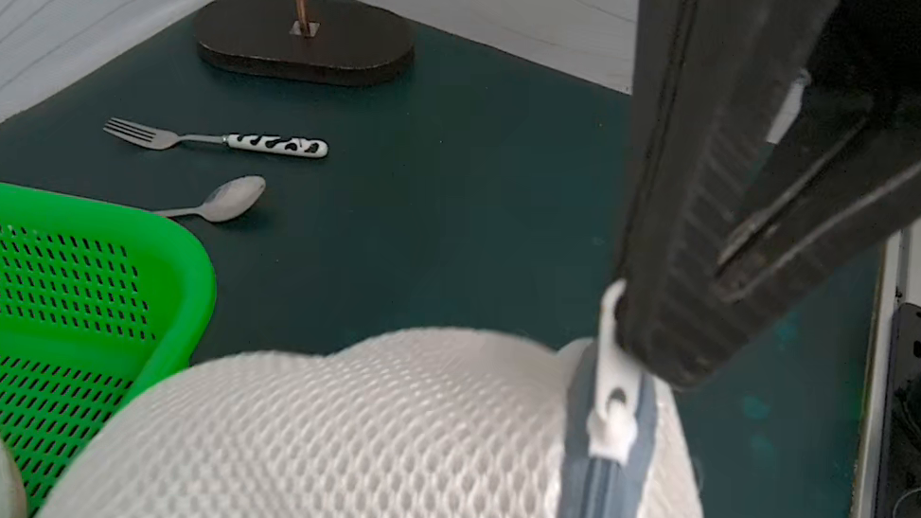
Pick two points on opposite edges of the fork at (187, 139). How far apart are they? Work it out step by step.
Real size: about 18.7 cm
Edges: (105, 131), (327, 153)
Size in the image = sqrt((327 - 105)^2 + (153 - 131)^2) = 223 px
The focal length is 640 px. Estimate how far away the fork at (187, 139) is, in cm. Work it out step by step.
Distance from the camera = focal length * real size / size in the image = 640 * 18.7 / 223 = 53.7 cm
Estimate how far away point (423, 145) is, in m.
0.57
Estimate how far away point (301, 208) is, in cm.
50.8
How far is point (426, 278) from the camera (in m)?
0.47
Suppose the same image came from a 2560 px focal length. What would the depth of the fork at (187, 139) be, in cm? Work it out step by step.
Distance from the camera = focal length * real size / size in the image = 2560 * 18.7 / 223 = 214.7 cm
